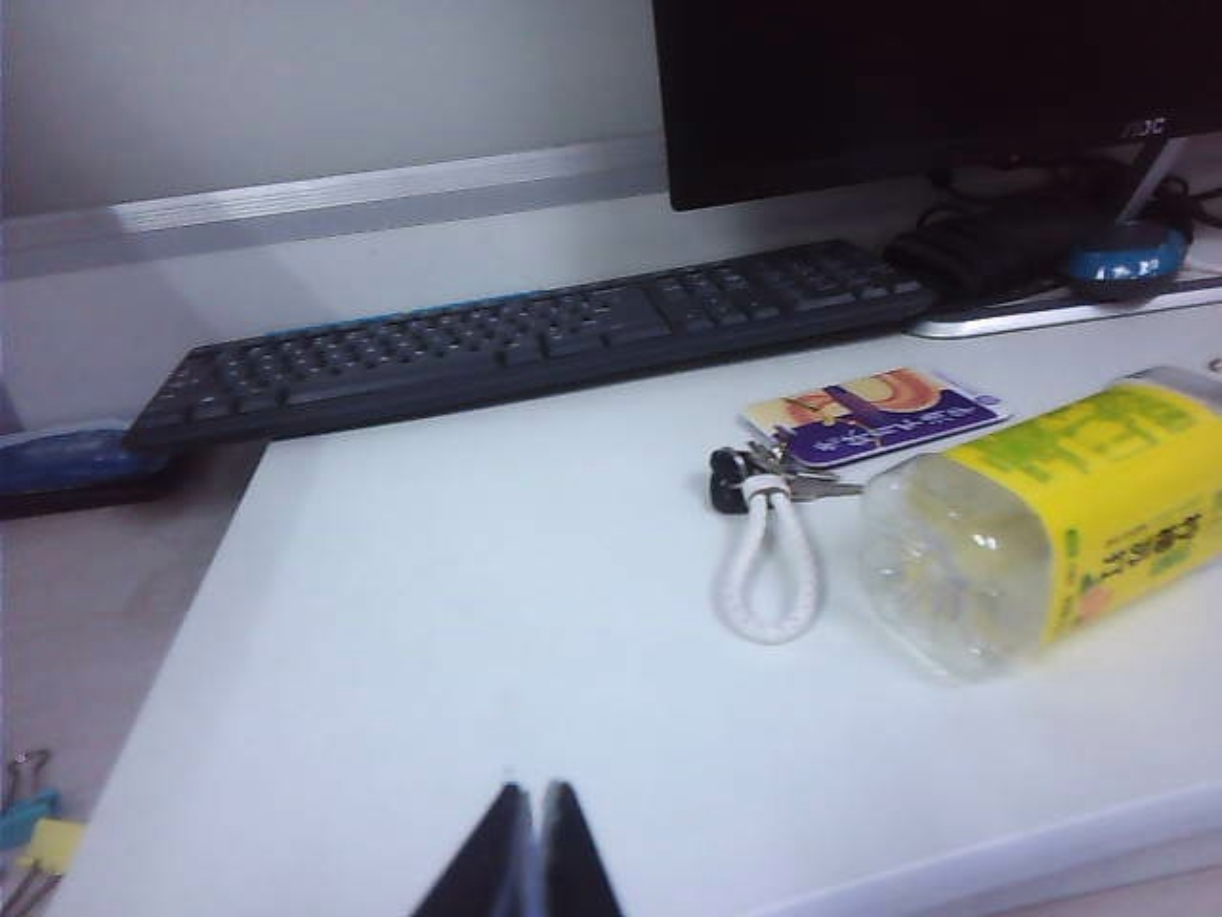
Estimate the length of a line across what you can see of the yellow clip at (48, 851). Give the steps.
Actual size ≈ 1.7 cm
Endpoints: (41, 870), (61, 820)
Apparent size = sqrt((61 - 41)^2 + (870 - 820)^2) = 54 px
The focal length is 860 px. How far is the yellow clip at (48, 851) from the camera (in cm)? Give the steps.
Distance = focal length * actual size / apparent size = 860 * 1.7 / 54 = 27.1 cm
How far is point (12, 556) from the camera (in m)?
0.475
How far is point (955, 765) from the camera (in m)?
0.233
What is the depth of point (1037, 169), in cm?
58.0
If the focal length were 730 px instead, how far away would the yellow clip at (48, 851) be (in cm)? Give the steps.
Distance = focal length * actual size / apparent size = 730 * 1.7 / 54 = 23.0 cm
